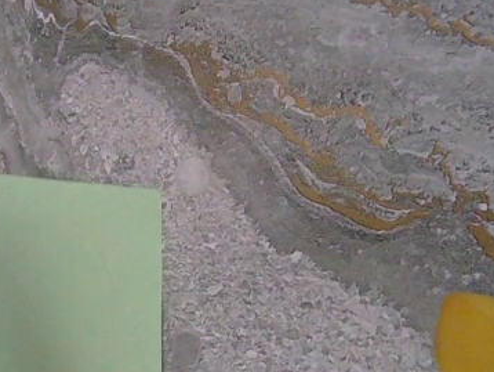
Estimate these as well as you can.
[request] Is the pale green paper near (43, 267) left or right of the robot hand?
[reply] Left
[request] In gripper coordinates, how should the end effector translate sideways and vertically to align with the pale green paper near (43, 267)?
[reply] Left by 5.7 centimeters; down by 6.7 centimeters
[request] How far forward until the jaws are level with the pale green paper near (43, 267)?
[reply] About 9.3 centimeters
